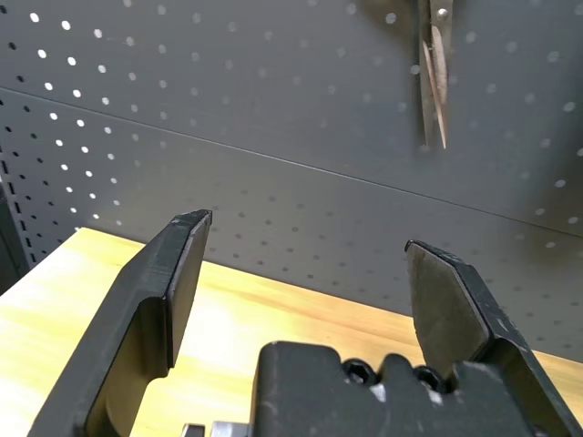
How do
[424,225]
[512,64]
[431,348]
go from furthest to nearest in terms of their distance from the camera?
[424,225], [512,64], [431,348]

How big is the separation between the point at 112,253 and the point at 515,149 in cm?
33.1

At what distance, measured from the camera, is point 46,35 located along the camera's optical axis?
0.240 metres

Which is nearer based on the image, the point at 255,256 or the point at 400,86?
the point at 400,86

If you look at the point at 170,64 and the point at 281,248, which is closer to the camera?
the point at 170,64

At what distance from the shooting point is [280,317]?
0.304 m

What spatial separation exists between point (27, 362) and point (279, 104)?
0.815 ft

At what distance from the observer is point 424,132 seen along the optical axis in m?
0.230

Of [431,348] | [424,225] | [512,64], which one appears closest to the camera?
[431,348]

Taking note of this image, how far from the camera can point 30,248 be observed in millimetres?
374

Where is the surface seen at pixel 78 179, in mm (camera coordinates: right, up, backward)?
(-179, 36, -308)

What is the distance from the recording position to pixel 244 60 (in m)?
0.226

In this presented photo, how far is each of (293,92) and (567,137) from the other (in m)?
0.171

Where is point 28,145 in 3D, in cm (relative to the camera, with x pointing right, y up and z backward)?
(-21.3, 6.4, -29.7)

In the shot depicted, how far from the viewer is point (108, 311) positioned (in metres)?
0.073

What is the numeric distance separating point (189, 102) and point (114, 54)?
2.23 inches

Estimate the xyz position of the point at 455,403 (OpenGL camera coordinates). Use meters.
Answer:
(0.027, -0.030, -0.058)

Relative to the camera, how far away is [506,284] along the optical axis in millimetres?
288

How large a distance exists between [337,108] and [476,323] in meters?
0.178

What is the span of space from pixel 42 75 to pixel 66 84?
0.018m

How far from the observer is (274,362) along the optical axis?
61mm

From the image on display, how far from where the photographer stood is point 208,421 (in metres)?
0.234
